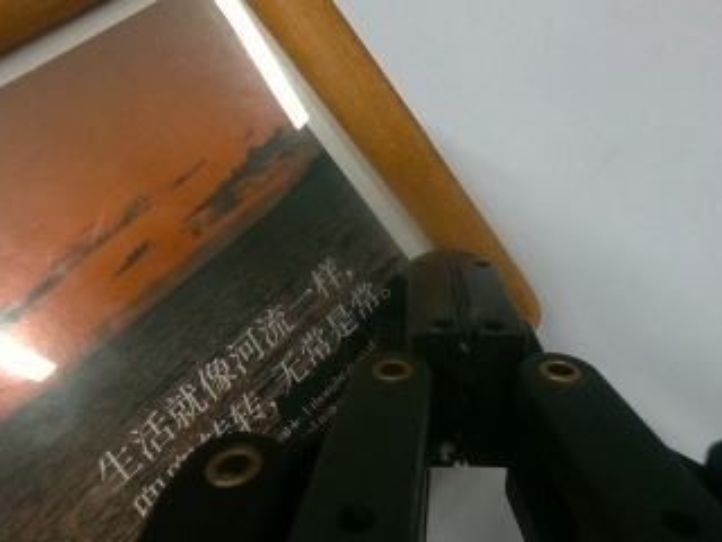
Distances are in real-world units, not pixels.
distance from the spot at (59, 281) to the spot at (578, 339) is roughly 12.0 cm
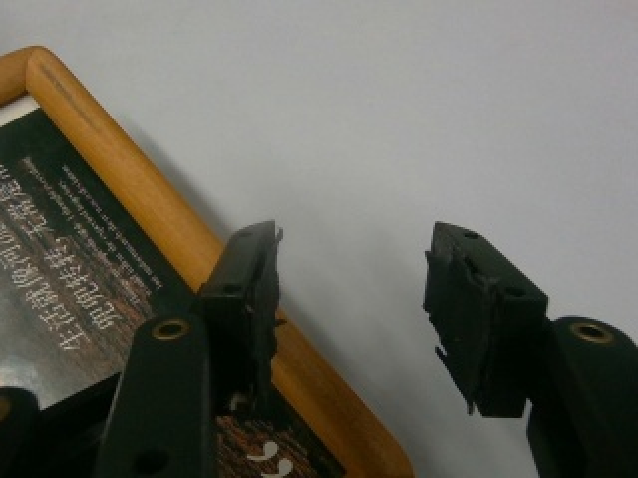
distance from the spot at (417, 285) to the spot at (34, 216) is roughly 12.3 cm
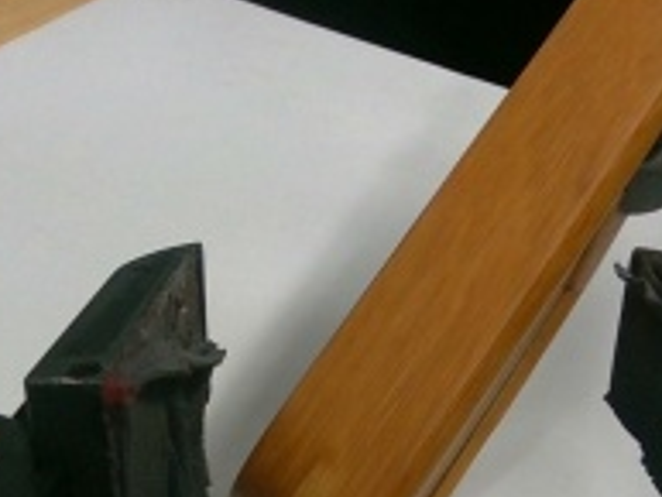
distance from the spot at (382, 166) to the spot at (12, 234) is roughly 19.6 cm
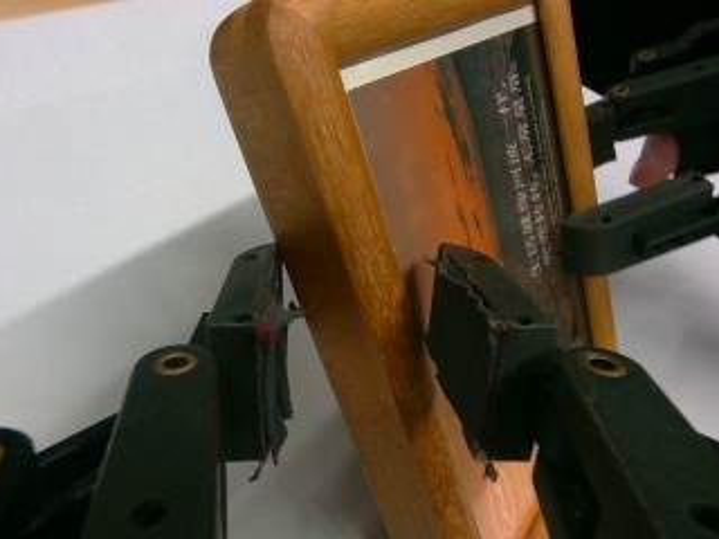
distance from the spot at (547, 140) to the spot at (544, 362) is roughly 11.3 cm
